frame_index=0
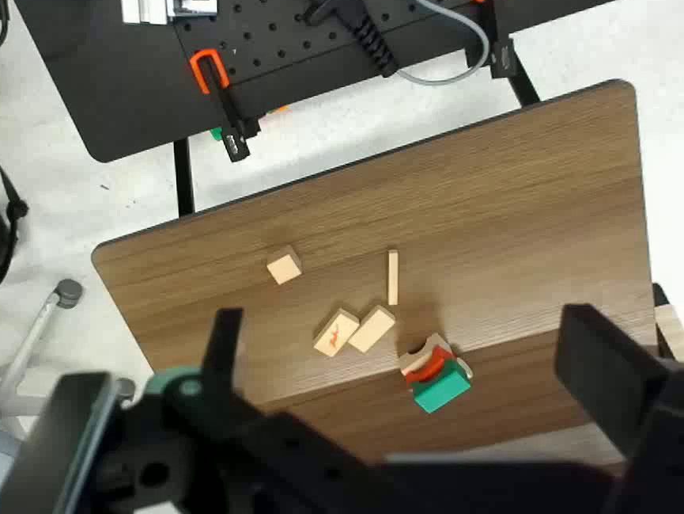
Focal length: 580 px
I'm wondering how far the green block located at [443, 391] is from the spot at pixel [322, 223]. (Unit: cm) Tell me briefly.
~24.4 cm
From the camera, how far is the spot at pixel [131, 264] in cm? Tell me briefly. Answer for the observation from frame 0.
Looks like 68.7 cm.
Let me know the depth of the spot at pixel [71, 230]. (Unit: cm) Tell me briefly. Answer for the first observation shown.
Its depth is about 145.5 cm.
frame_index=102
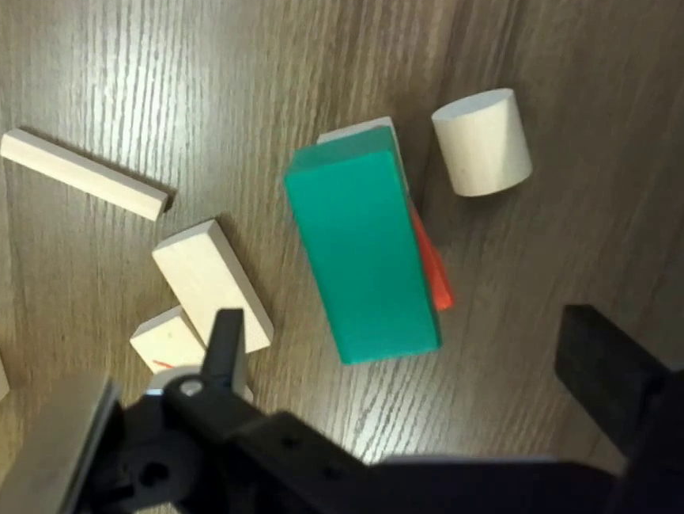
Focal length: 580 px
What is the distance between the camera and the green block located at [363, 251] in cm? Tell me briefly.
I'd say 15.9 cm.
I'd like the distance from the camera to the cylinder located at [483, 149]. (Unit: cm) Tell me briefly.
Its depth is about 20.8 cm.
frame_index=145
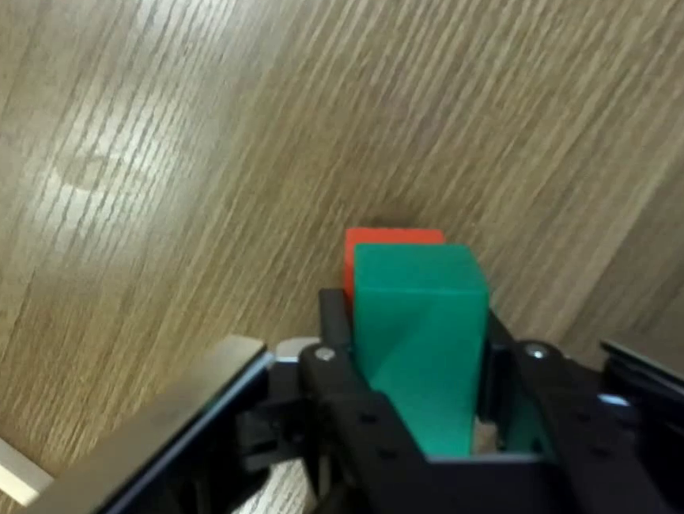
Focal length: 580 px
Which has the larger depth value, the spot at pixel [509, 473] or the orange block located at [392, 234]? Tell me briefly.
The orange block located at [392, 234] lies farther out.
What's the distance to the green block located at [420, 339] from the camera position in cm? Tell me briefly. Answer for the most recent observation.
Close to 14.2 cm.
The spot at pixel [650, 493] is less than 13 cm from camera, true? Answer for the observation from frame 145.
Yes
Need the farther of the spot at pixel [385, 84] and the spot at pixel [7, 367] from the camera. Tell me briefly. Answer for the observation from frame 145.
The spot at pixel [7, 367] is the more distant one.
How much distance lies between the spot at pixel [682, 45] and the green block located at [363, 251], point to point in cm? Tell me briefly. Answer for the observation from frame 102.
About 15.3 cm apart.
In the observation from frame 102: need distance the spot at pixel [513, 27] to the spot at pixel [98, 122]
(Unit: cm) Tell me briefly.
My estimate is 16.9 cm.
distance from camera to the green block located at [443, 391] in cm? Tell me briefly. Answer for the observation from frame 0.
Roughly 69.0 cm from the viewpoint.
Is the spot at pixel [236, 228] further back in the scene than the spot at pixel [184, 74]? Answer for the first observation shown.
Yes
